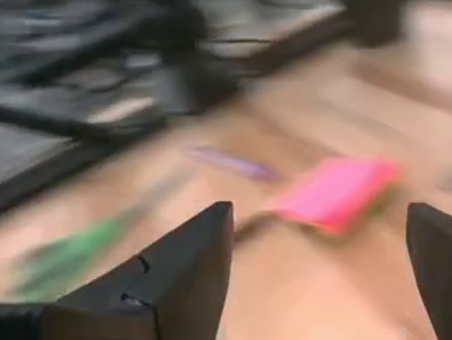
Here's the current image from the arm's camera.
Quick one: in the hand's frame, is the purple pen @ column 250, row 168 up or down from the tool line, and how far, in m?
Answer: 0.111 m down
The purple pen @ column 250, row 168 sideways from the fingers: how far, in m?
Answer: 0.040 m to the left
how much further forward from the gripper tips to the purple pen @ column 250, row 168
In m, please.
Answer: Approx. 0.283 m
